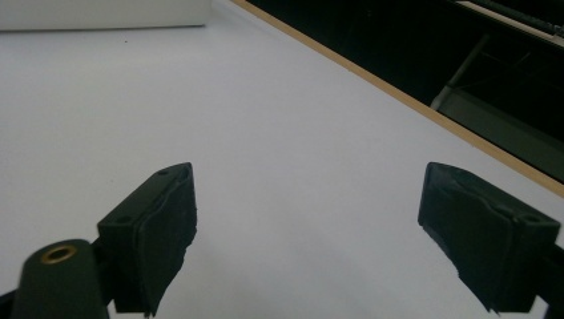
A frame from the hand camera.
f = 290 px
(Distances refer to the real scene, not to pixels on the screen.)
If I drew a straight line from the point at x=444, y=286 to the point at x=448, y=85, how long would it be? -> 1590 mm
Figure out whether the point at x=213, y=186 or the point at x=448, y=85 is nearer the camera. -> The point at x=213, y=186
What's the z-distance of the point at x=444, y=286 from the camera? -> 198 mm
